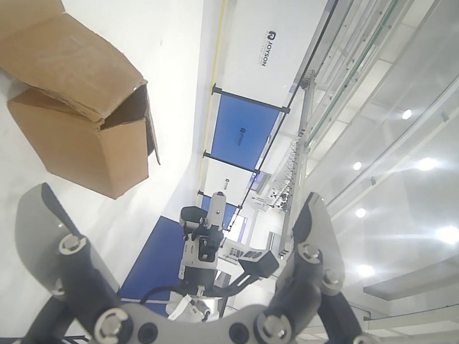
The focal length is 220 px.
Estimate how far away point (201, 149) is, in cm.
413.7
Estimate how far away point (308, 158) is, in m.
6.304
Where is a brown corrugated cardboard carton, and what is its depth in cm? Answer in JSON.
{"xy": [88, 127], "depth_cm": 14.8}
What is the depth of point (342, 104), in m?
4.933
